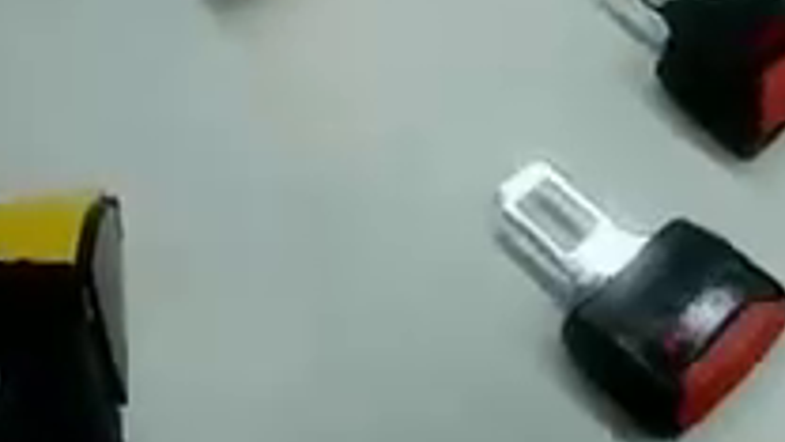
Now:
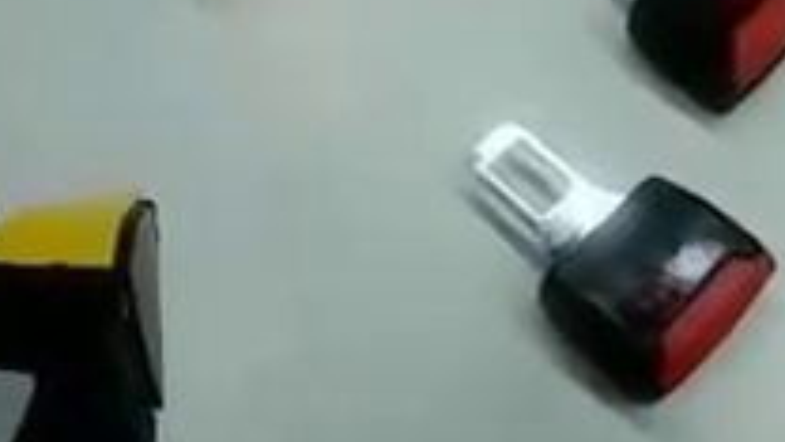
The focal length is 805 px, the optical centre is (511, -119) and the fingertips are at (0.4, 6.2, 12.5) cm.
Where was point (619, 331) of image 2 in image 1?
[640, 370]
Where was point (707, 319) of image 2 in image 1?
[727, 360]
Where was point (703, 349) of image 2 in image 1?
[722, 389]
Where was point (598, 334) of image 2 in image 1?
[619, 372]
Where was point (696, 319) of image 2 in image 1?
[716, 360]
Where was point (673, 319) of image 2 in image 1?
[694, 359]
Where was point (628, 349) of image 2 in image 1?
[648, 388]
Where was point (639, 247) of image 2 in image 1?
[663, 289]
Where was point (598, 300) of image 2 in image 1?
[621, 339]
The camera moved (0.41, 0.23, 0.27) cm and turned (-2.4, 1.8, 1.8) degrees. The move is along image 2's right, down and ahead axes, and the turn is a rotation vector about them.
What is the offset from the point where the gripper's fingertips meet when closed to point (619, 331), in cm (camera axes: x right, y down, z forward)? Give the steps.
Match in image 1: (640, 370)
Lens distortion: too large to triangulate
Estimated depth ≈ 17.9 cm
Right of the camera ≈ 2.7 cm
Down from the camera ≈ 11.3 cm
Offset = (right, down, depth) − fingertips = (2.7, 11.3, 17.9) − (0.4, 6.2, 12.5) = (2.3, 5.1, 5.4) cm
Would closing now pinch that exact spot? no
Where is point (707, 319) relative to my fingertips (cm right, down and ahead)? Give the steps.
Match in image 1: (727, 360)
Lens distortion: too large to triangulate
Estimated depth ≈ 18.1 cm
Right of the camera ≈ 5.1 cm
Down from the camera ≈ 11.3 cm
Offset = (right, down, depth) − fingertips = (5.1, 11.3, 18.1) − (0.4, 6.2, 12.5) = (4.7, 5.1, 5.6) cm
Would closing now pinch that exact spot? no
